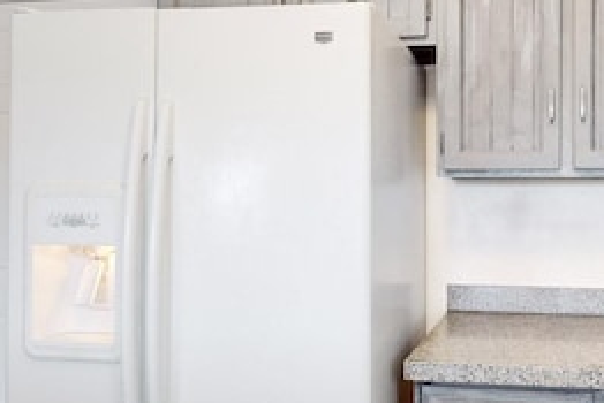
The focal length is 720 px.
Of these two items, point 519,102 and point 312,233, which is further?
point 519,102

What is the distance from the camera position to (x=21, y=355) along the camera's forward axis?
1.89m

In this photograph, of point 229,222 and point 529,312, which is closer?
point 229,222

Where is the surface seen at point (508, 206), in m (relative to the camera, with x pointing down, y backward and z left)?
(0.01, -2.25, -0.67)

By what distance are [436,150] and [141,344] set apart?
1021 millimetres

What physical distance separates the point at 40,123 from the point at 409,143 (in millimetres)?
930

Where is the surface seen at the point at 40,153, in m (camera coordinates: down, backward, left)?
(-0.12, -1.87, 0.60)

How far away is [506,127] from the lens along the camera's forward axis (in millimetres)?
1974

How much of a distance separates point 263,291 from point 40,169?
62 centimetres

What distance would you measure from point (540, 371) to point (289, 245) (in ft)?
2.11

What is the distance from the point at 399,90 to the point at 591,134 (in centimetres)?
55

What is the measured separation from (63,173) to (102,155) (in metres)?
0.11

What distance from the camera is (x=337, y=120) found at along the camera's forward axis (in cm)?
163

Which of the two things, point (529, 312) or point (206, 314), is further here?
point (529, 312)

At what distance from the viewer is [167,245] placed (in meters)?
1.74

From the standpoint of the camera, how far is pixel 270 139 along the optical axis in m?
1.68

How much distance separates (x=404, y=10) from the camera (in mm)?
2069

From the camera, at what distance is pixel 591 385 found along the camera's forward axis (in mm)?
1533

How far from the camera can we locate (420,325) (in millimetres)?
2160

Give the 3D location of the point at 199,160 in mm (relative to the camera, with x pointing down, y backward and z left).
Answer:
(-96, -1732, 220)

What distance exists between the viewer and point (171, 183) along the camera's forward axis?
5.73ft
